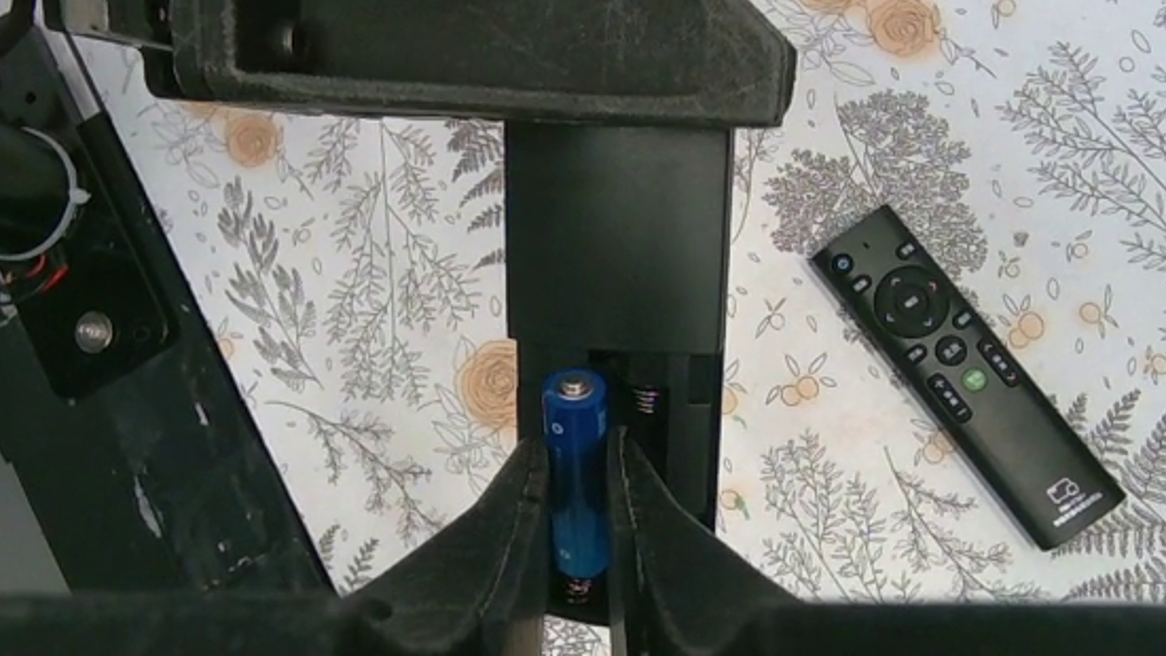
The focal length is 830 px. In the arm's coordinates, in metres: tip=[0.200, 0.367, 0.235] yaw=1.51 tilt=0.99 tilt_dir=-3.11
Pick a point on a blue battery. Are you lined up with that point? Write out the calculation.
Blue battery: pixel (574, 392)
Going straight down, the gripper lands at: (579, 454)
Error right in the image ≈ 0.001 m
Error up in the image ≈ 0.010 m
Image right, in the arm's axes = (cos(yaw), sin(yaw)) = (cos(1.51), sin(1.51)) = (0.061, 0.998)
Image up, in the arm's axes = (-sin(yaw), cos(yaw)) = (-0.998, 0.061)
Move = error right · image right + error up · image up = 0.001 · (0.061, 0.998) + 0.010 · (-0.998, 0.061) = (-0.010, 0.002) m
New position = tip + move = (0.200, 0.367) + (-0.010, 0.002) = (0.190, 0.369) m
Distance to move = √((-0.010)² + 0.002²) = 0.010 m
Lined up (within 0.02 m)? 0.010 < 0.02, so yes
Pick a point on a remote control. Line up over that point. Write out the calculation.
Remote control: pixel (936, 339)
Going straight down, the gripper lands at: (579, 454)
Error right in the image ≈ 0.115 m
Error up in the image ≈ 0.044 m
Image right, in the arm's axes = (cos(yaw), sin(yaw)) = (cos(1.51), sin(1.51)) = (0.061, 0.998)
Image up, in the arm's axes = (-sin(yaw), cos(yaw)) = (-0.998, 0.061)
Move = error right · image right + error up · image up = 0.115 · (0.061, 0.998) + 0.044 · (-0.998, 0.061) = (-0.037, 0.117) m
New position = tip + move = (0.200, 0.367) + (-0.037, 0.117) = (0.163, 0.484) m
Distance to move = √((-0.037)² + 0.117²) = 0.123 m
Lined up already (within 0.02 m)? 0.123 ≥ 0.02, so no
